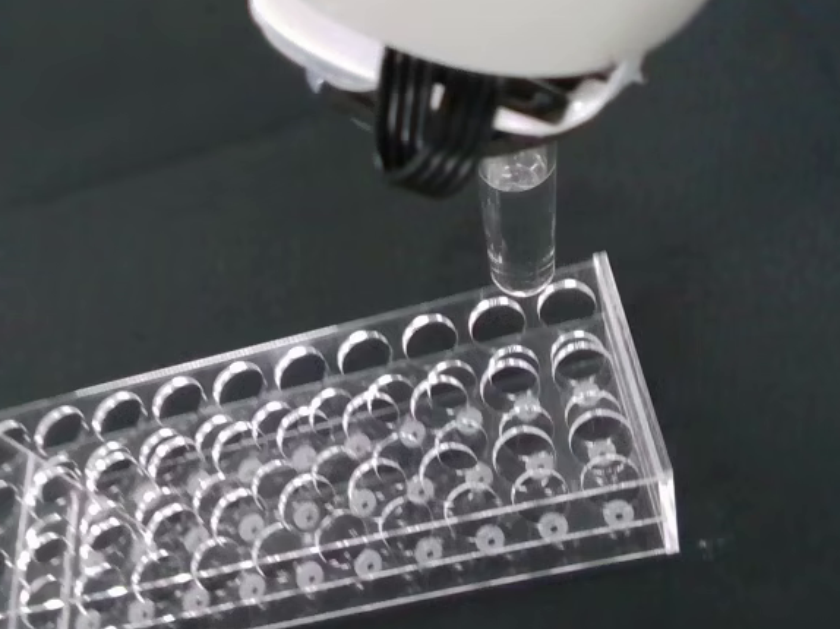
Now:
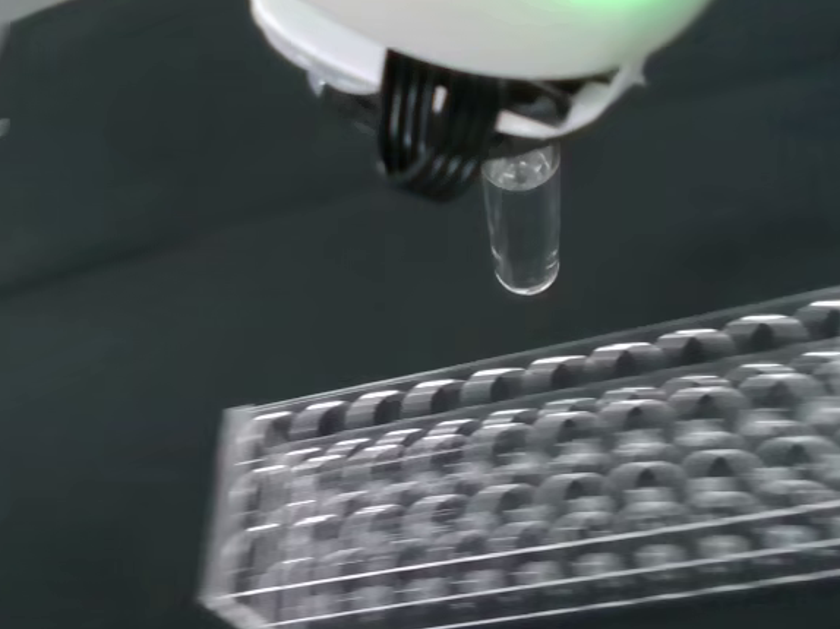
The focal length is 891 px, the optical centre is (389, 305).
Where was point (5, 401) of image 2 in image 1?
out of view
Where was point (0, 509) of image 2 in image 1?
out of view
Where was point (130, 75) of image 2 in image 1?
out of view
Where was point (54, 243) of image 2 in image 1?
out of view
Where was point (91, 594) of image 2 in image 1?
out of view
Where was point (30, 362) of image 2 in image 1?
out of view
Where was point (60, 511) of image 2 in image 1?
out of view
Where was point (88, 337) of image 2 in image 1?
out of view
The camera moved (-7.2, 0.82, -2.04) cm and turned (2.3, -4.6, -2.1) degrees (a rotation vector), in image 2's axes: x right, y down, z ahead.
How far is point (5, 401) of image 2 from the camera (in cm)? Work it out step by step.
In image 1: out of view, so can't triangulate
Depth ≈ 52.2 cm
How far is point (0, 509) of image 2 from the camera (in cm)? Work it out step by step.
In image 1: out of view, so can't triangulate
Depth ≈ 47.6 cm
